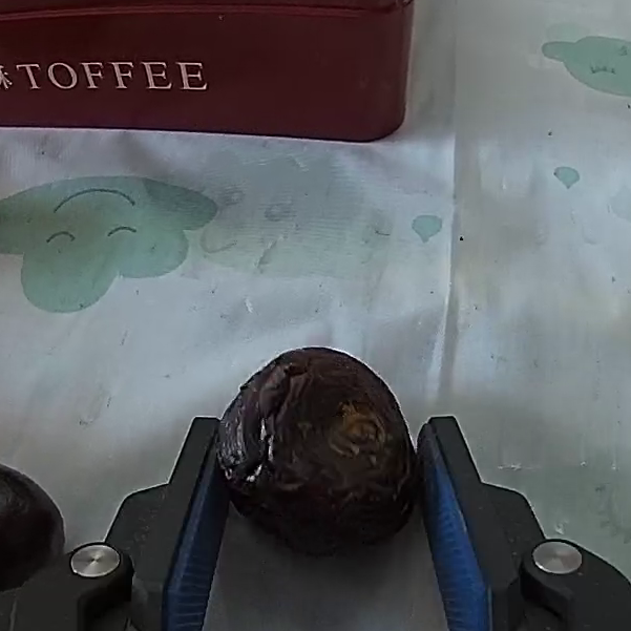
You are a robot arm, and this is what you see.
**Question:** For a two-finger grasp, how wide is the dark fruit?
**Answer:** 3.3 centimetres

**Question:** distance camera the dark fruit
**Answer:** 10.2 centimetres

